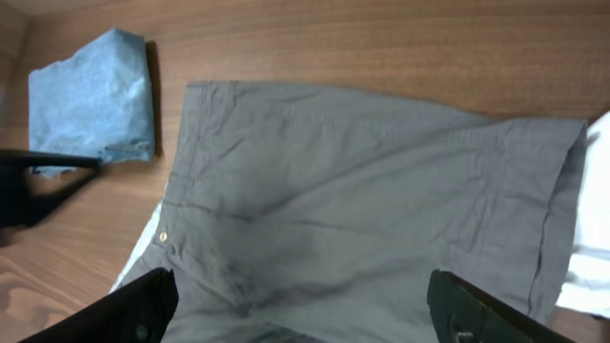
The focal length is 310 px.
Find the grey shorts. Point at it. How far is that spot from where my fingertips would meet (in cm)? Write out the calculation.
Where the fingertips would meet: pixel (301, 283), depth: about 9.5 cm
Grey shorts: pixel (346, 190), depth: about 38.8 cm
Forward = object depth - fingertip depth = 38.8 - 9.5 = 29.3 cm
Right of the fingertips: about 5.6 cm
Down from the fingertips: about -1.0 cm
Distance = sqrt(forward^2 + right^2 + down^2) = sqrt(29.3^2 + 5.6^2 + (-1.0)^2) = 29.8 cm
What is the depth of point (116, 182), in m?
0.534
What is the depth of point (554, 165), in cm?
31.0
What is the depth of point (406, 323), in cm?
33.8
